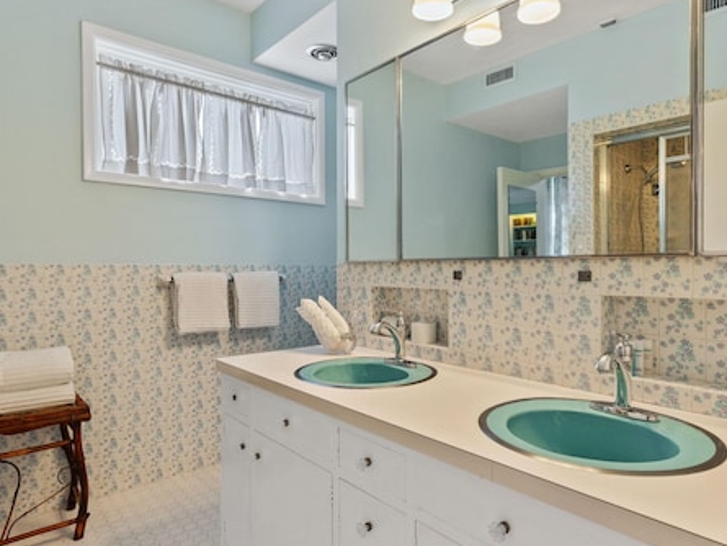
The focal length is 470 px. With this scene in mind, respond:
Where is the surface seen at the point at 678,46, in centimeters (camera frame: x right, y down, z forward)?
(78, -56, 114)

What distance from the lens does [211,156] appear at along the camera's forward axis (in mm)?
2839

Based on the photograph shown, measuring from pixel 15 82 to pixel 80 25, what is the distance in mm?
430

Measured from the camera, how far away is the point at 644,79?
121 cm

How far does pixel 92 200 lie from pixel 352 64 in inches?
57.4

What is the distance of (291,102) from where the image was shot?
3.16 m

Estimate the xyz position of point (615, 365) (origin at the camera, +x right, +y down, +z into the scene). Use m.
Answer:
(0.60, 0.22, 1.11)

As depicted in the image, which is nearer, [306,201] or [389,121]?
[389,121]

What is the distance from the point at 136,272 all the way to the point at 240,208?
0.69 meters

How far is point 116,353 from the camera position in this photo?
2504 mm

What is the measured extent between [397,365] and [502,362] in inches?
15.0

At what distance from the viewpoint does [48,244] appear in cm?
231

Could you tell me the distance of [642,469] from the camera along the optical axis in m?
0.80

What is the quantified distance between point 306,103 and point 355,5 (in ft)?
3.50

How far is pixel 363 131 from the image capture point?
2.23 meters

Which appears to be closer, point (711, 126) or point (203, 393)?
point (711, 126)

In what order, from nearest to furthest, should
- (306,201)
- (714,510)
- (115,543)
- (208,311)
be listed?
(714,510)
(115,543)
(208,311)
(306,201)

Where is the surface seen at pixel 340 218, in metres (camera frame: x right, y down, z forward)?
(-0.11, -0.28, 2.37)

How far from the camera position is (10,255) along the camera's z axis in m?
2.21

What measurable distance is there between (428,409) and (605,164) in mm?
828

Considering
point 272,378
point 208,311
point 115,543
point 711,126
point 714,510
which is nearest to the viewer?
point 714,510

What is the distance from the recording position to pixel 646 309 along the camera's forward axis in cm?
128
